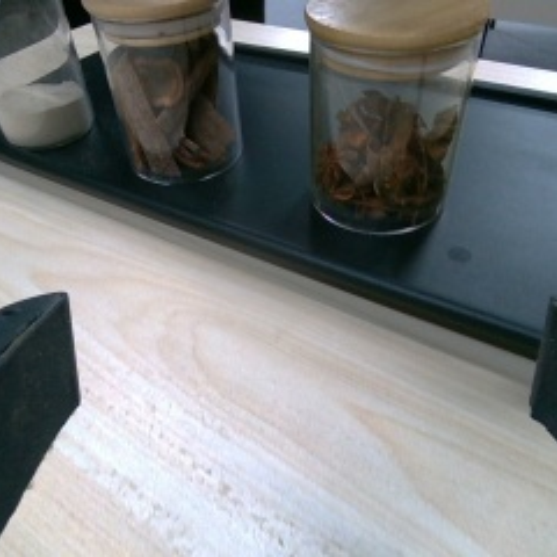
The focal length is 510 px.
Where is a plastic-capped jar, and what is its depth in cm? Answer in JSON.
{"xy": [393, 49], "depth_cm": 17.1}
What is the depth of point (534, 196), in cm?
24.1
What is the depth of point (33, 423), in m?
0.066
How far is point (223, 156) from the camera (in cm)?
26.9
